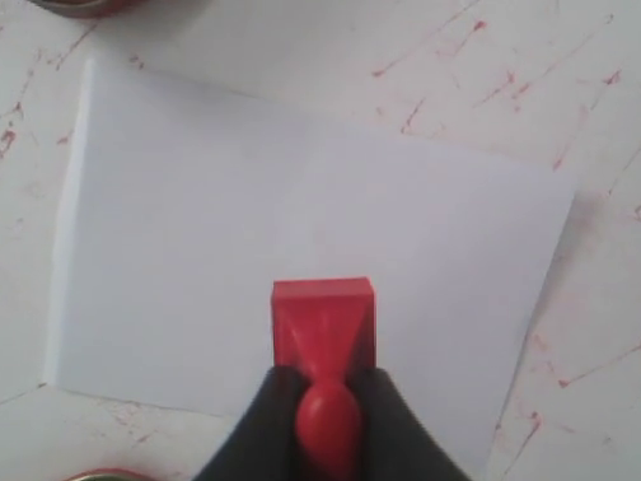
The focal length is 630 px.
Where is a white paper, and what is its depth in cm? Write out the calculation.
Pixel: (207, 194)
Edges: (59, 220), (528, 321)
Apparent size = √((528 - 59)² + (321 - 220)²) = 480 px
Physical size ≈ 15.2 cm
Depth = focal length · physical size / apparent size = 630 · 15.2 / 480 = 19.9 cm
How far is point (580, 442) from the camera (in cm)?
21.3
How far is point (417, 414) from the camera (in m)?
0.210
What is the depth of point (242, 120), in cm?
19.1
